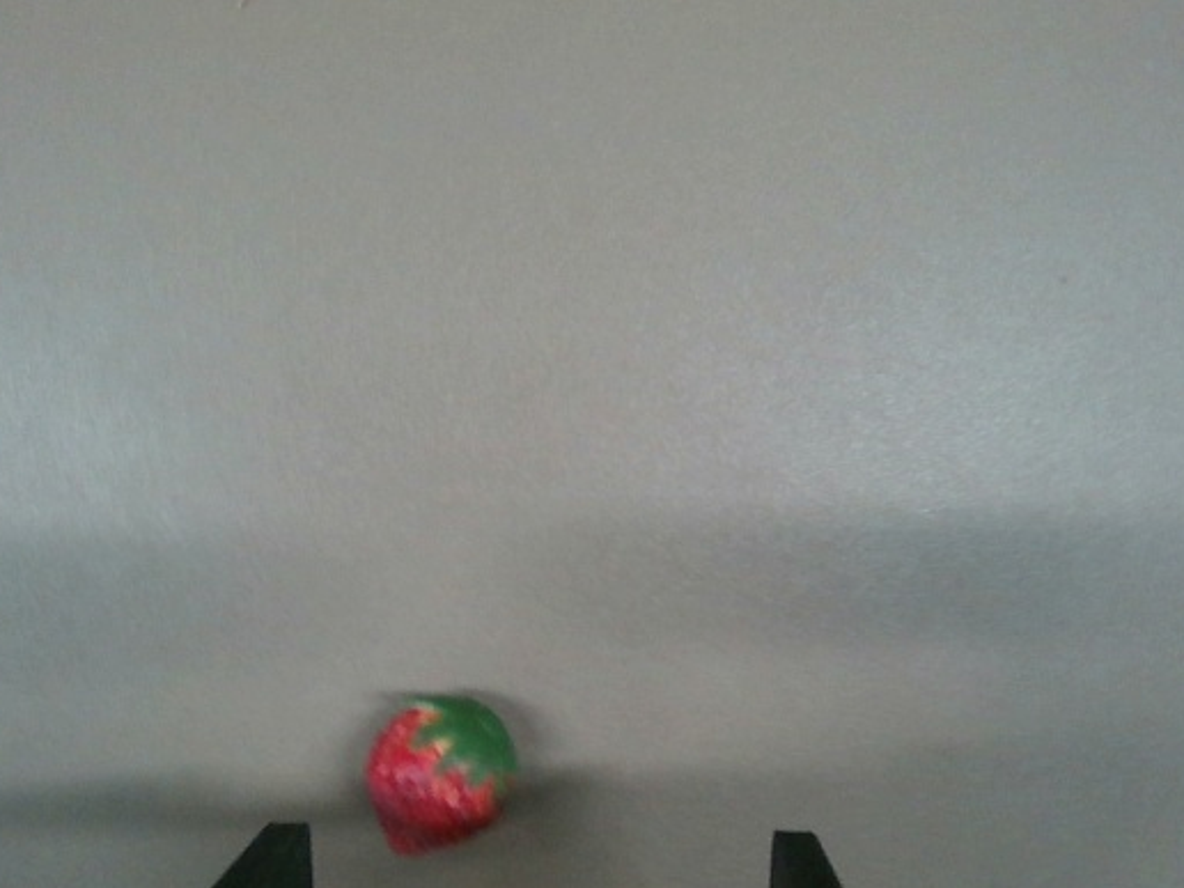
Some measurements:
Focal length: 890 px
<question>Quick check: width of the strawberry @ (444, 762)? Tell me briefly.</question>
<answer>The physical width of the strawberry @ (444, 762) comes out to 3.2cm.</answer>
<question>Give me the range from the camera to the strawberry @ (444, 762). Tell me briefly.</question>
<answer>Along the camera's viewing axis, the strawberry @ (444, 762) is 19.3cm out.</answer>
